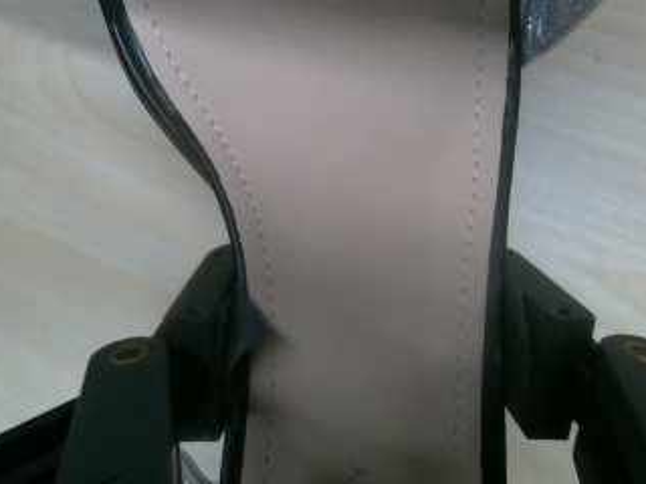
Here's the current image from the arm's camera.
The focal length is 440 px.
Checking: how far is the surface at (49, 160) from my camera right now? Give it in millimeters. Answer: 170 mm
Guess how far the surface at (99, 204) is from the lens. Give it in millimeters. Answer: 167 mm
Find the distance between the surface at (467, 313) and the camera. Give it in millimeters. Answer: 72 mm
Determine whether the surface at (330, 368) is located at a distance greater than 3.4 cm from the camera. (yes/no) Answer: Yes
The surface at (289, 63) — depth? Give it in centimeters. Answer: 7.3 cm
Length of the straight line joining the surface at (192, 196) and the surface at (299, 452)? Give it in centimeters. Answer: 11.2 cm
